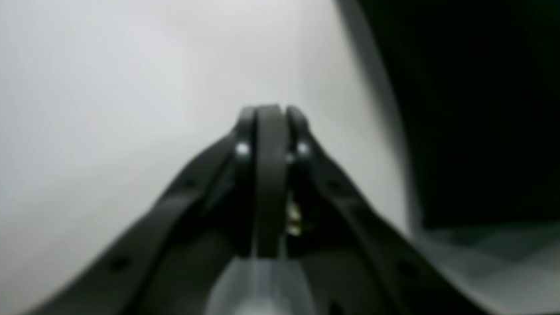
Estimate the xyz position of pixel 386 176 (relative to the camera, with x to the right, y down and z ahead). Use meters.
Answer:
(0.036, 0.007, 0.125)

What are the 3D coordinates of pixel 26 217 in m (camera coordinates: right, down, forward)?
(-0.087, 0.021, 0.120)

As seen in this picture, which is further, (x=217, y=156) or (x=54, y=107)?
(x=54, y=107)

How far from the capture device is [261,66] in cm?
12.1

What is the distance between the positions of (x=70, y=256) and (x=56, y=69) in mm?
64

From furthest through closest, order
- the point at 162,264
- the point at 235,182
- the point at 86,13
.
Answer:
1. the point at 86,13
2. the point at 235,182
3. the point at 162,264

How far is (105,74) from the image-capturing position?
0.391 ft

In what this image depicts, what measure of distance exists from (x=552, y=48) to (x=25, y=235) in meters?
0.173

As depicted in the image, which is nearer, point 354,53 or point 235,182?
point 235,182

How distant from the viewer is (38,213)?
120mm

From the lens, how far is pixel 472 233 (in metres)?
0.130

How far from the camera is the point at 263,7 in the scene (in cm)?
12.1

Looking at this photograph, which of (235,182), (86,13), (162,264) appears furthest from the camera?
(86,13)

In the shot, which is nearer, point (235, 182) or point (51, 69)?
point (235, 182)

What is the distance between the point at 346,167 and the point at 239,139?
0.044 metres

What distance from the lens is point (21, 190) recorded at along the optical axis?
0.391 feet

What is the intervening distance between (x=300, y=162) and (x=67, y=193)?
0.083 m

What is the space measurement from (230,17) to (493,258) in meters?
0.123

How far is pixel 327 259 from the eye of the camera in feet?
0.269

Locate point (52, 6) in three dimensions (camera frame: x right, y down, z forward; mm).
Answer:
(-77, -51, 118)

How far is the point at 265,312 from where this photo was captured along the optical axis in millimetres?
121

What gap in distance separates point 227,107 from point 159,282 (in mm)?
71

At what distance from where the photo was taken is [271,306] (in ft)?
0.398
